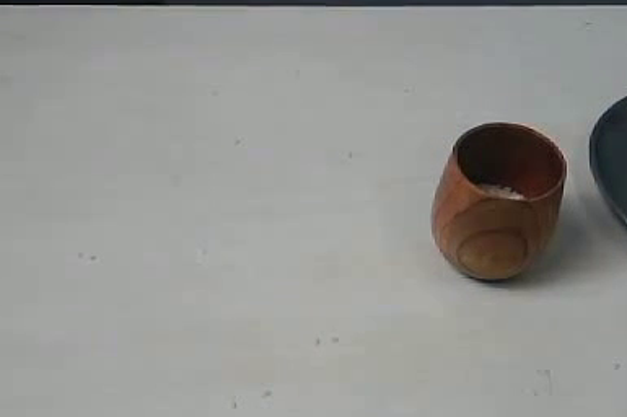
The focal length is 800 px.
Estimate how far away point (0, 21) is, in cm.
62.3
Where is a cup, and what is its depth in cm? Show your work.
Position in the image: (499, 219)
Endpoints: (478, 277), (516, 124)
Size in pixels = sqrt((516 - 478)^2 + (277 - 124)^2) = 158 px
Actual size: about 9.4 cm
Depth = focal length * actual size / size in pixels = 800 * 9.4 / 158 = 47.6 cm
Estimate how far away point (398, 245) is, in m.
0.518
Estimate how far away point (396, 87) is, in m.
0.614
